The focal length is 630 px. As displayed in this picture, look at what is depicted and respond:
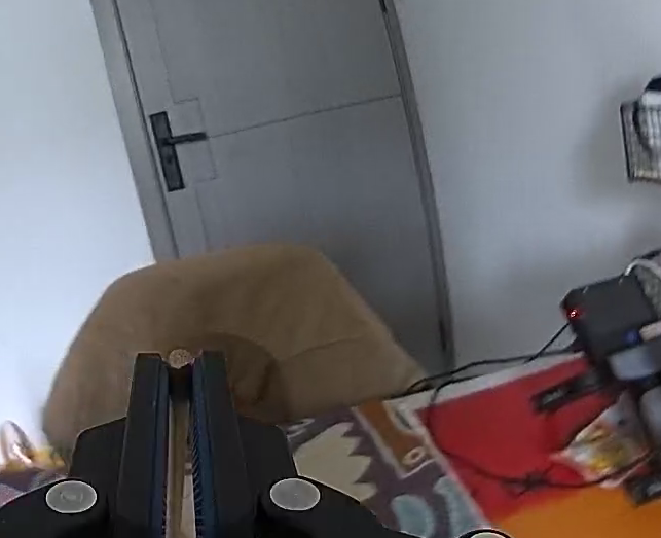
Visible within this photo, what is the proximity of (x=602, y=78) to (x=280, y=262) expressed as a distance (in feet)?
1.975

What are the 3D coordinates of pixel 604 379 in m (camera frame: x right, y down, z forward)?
(0.246, 0.098, 0.518)

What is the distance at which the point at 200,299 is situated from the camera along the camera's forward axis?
0.903 meters

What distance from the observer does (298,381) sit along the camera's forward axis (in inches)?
32.80

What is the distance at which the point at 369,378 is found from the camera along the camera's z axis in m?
0.790

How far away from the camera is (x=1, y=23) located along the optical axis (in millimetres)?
1544

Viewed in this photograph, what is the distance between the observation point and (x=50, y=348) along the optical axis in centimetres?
181.5

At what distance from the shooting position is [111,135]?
67.01 inches

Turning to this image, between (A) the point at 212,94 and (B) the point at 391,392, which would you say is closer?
(B) the point at 391,392

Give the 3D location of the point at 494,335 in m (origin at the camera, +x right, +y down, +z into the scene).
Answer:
(0.453, 0.183, 1.686)

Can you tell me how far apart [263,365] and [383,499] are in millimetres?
354

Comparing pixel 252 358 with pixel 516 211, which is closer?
pixel 252 358

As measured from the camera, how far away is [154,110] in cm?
171.2

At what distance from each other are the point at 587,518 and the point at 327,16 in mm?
1602

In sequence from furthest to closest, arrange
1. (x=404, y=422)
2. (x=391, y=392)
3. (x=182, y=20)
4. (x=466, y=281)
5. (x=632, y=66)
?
(x=466, y=281) → (x=182, y=20) → (x=632, y=66) → (x=391, y=392) → (x=404, y=422)

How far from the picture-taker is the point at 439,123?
1.723m

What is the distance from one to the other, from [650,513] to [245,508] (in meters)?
0.499

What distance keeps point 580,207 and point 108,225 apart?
1.289 m

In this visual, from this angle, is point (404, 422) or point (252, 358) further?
point (252, 358)

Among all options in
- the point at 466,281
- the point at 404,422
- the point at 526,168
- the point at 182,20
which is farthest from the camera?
the point at 466,281

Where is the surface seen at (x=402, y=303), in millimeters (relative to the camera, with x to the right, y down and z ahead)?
(233, 113, 2033)

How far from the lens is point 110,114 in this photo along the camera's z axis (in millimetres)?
1687

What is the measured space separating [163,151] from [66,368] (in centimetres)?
99.6
